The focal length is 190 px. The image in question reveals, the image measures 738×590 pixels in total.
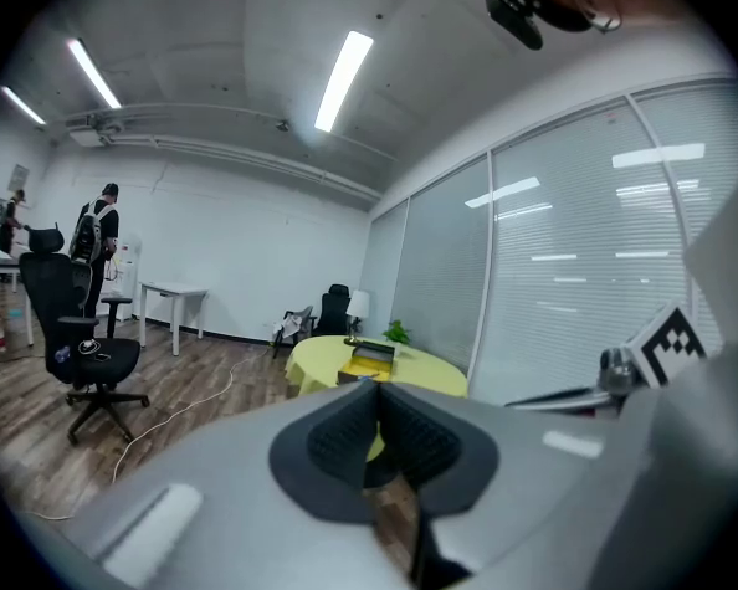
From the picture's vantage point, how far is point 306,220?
294.9 centimetres

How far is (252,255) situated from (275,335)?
1.32 meters

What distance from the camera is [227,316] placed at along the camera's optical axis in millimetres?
2518

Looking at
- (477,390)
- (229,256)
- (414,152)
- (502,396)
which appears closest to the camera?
(502,396)

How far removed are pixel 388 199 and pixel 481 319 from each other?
7.639 ft

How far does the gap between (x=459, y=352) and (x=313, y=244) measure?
8.857 feet

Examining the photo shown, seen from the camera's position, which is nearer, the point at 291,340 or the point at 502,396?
the point at 502,396

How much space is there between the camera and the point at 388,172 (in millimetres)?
2885

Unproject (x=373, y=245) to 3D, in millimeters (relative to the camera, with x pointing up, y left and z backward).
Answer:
(802, -70, -2944)

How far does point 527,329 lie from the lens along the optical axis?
0.84 meters

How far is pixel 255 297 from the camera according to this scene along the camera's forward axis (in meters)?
2.68

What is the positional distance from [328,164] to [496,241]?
10.052ft

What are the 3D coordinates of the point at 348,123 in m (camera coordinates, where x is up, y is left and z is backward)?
(2.749, 0.334, -2.341)

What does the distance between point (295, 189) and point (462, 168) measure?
266.3cm

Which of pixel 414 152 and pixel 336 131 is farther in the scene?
pixel 336 131

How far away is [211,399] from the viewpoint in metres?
1.18

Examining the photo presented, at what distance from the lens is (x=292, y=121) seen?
207.6 cm

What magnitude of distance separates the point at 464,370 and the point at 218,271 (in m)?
3.35

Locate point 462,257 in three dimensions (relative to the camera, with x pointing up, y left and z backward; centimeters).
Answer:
(28.3, -72.0, -133.0)

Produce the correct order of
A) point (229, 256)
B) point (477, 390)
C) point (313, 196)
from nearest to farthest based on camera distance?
point (477, 390)
point (229, 256)
point (313, 196)

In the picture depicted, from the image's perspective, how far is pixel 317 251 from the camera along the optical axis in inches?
119.98

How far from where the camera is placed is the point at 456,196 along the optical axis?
1.45m

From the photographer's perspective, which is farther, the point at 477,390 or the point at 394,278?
the point at 394,278
